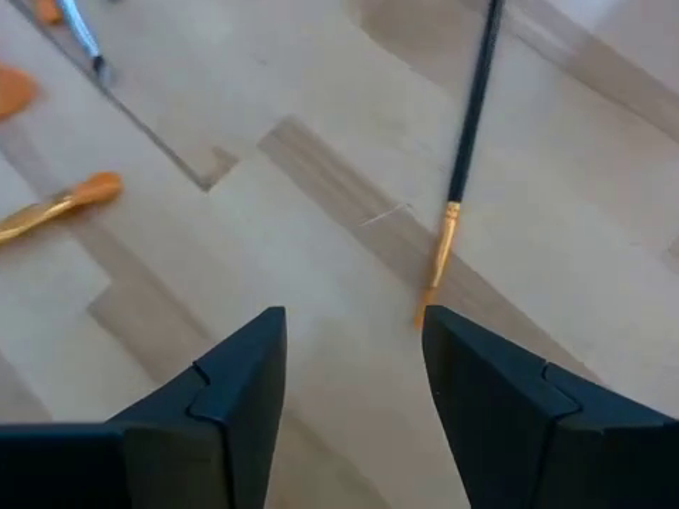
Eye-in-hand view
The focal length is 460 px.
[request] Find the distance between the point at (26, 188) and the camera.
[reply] 0.166 m.
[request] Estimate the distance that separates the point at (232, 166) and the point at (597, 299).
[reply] 0.132 m.
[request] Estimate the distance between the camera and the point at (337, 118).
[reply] 0.171 m.
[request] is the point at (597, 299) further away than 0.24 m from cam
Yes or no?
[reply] No.
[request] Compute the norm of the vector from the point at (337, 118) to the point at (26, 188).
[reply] 0.119 m.
